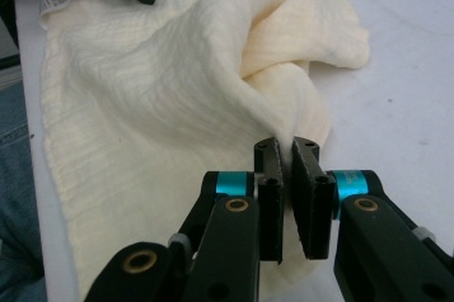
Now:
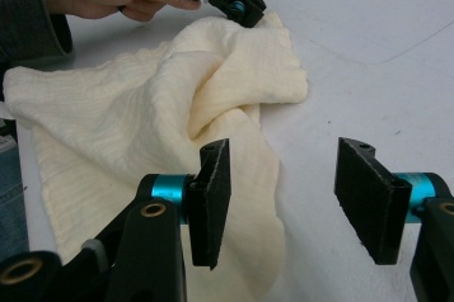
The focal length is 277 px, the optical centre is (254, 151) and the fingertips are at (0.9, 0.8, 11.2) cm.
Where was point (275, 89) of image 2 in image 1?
[338, 46]
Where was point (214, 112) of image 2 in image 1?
[265, 62]
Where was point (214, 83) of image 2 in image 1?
[271, 25]
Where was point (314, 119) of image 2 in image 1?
[372, 94]
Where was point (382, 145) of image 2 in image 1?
[452, 136]
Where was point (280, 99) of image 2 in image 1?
[340, 60]
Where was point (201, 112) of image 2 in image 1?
[249, 59]
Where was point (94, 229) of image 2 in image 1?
[102, 188]
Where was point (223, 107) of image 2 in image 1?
[278, 58]
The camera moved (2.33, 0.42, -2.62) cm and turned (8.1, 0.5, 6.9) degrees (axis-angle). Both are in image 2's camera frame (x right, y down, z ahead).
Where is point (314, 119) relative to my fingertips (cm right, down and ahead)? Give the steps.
Match in image 1: (372, 94)
Lens distortion: small
With the camera's turn undone = (372, 94) rotated by (-8.1, -0.5, -6.9) degrees = (361, 121)
Shift in x = 361 - 314 = 47 px
Pixels from centre = 361 - 254 = 107 px
Depth = (focal length * move right - pixels from centre * move ahead) / shift = (277 * 2.33 - 107 * (-2.62)) / 47 = (645.41 - (-280.34)) / 47 = 925.75 / 47 = 19.7 cm
Right of the camera = (x - centre x) * depth / focal length = (314 - 254) * 19.7 / 277 = 4.3 cm
Down from the camera = (y - centre y) * depth / focal length = (119 - 151) * 19.7 / 277 = -2.3 cm
Offset = (right, down, depth) - fingertips = (4.3, -2.3, 19.7) - (0.9, 0.8, 11.2) = (3.4, -3.1, 8.5) cm
Between the fingers? no
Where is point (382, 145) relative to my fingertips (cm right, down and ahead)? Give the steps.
Match in image 1: (452, 136)
Lens distortion: small
With the camera's turn undone = (452, 136) rotated by (-8.1, -0.5, -6.9) degrees = (447, 152)
Shift in x = 447 - 382 = 65 px
Pixels from centre = 447 - 254 = 193 px
Depth = (focal length * move right - pixels from centre * move ahead) / shift = (277 * 2.33 - 193 * (-2.62)) / 65 = (645.41 - (-505.66)) / 65 = 1151.07 / 65 = 17.7 cm
Right of the camera = (x - centre x) * depth / focal length = (382 - 254) * 17.7 / 277 = 8.2 cm
Down from the camera = (y - centre y) * depth / focal length = (145 - 151) * 17.7 / 277 = -0.4 cm
Offset = (right, down, depth) - fingertips = (8.2, -0.4, 17.7) - (0.9, 0.8, 11.2) = (7.3, -1.2, 6.5) cm
Between the fingers? no
